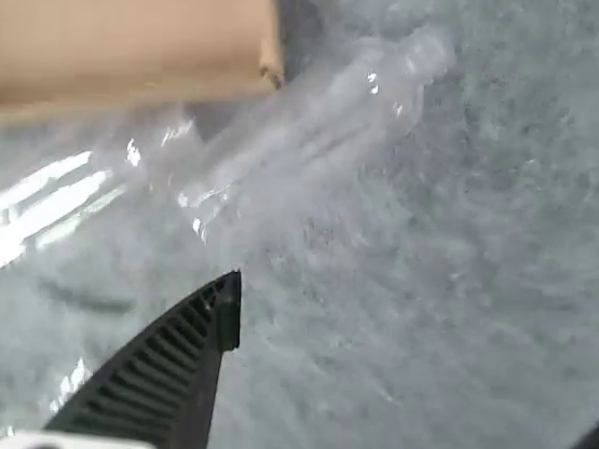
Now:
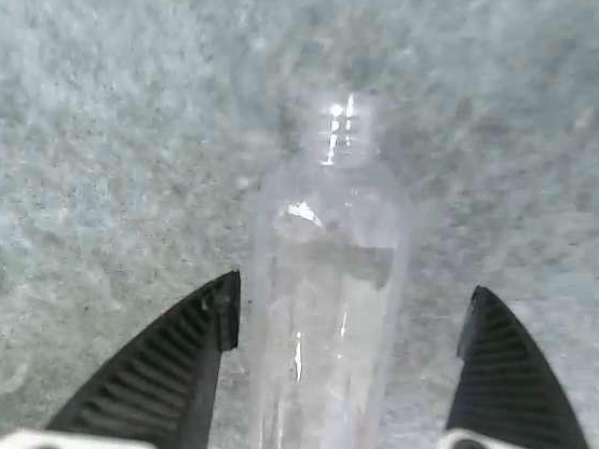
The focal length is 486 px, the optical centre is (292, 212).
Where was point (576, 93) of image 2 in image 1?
out of view
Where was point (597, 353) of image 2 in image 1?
out of view
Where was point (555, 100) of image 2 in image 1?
out of view
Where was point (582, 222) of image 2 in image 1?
out of view
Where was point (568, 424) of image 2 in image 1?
on the gripper
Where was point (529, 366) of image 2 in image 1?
on the gripper
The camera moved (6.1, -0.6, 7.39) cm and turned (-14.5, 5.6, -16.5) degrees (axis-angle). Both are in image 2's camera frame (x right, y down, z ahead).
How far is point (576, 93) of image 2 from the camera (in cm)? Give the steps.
In image 1: out of view, so can't triangulate
Depth: about 13.5 cm
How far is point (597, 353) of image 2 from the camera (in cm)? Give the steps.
In image 1: out of view, so can't triangulate
Depth: about 17.2 cm
